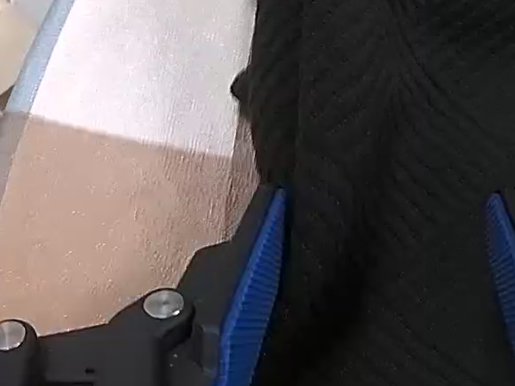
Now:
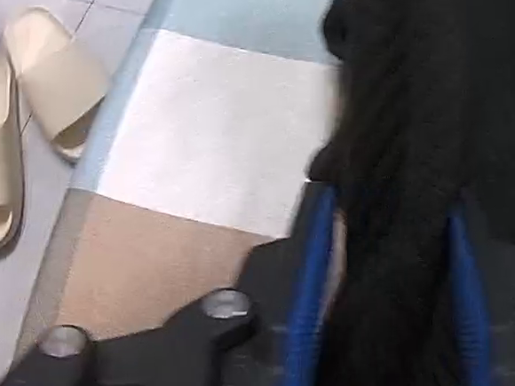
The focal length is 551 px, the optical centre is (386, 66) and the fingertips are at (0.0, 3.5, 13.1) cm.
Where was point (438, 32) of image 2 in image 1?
out of view
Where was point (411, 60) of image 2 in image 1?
out of view
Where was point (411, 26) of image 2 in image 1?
out of view
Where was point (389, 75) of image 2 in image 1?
[294, 5]
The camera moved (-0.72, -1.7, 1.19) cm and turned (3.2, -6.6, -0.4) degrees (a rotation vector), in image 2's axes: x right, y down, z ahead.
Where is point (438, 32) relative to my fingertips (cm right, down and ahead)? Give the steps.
Same point in image 1: out of view, so can't triangulate
Depth by eye ≈ 14.8 cm
Right of the camera = (x − centre x) × depth / focal length = (438 − 386) × 14.8 / 551 = 1.4 cm
Down from the camera = (y − centre y) × depth / focal length = (32 − 66) × 14.8 / 551 = -0.9 cm
Offset = (right, down, depth) − fingertips = (1.4, -0.9, 14.8) − (0.0, 3.5, 13.1) = (1.4, -4.4, 1.7) cm
If I closed now, would that point be between the fingertips? no
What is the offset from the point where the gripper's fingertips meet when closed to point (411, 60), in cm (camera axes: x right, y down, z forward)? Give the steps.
Same point in image 1: out of view, so can't triangulate
Depth by eye ≈ 14.3 cm
Right of the camera = (x − centre x) × depth / focal length = (411 − 386) × 14.3 / 551 = 0.6 cm
Down from the camera = (y − centre y) × depth / focal length = (60 − 66) × 14.3 / 551 = -0.2 cm
Offset = (right, down, depth) − fingertips = (0.6, -0.2, 14.3) − (0.0, 3.5, 13.1) = (0.6, -3.7, 1.2) cm
If I closed now, would that point be between the fingertips? no
